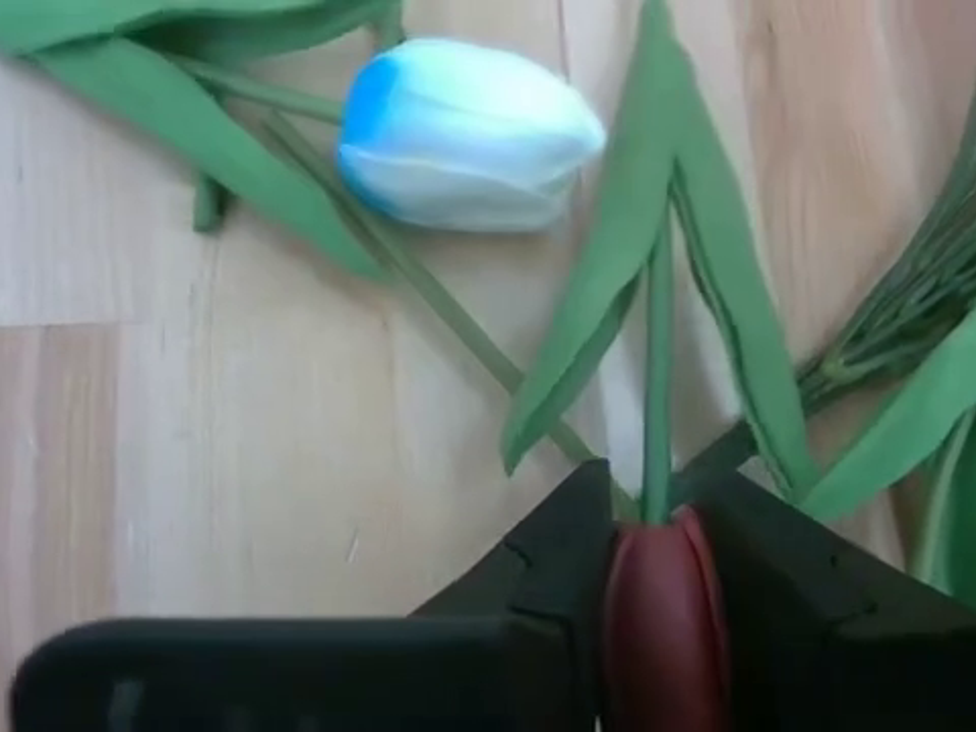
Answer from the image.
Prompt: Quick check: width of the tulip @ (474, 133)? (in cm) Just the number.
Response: 4.4

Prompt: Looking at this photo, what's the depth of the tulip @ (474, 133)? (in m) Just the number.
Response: 0.117

